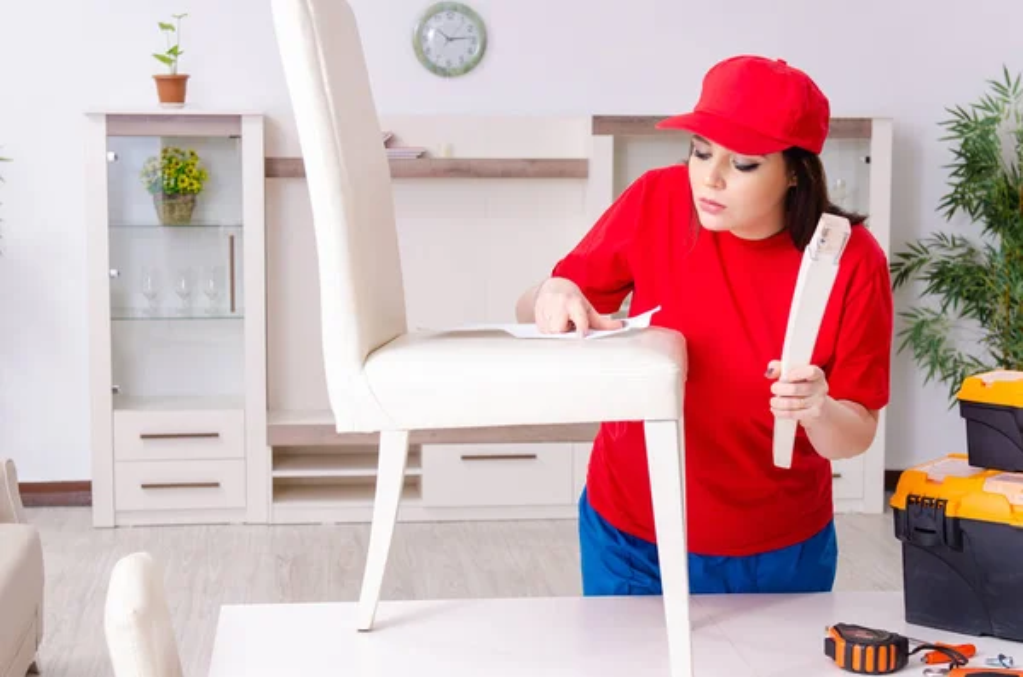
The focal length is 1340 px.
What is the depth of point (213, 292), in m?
4.848
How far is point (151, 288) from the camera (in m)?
4.801
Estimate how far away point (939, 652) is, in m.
1.625
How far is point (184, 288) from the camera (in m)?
4.836
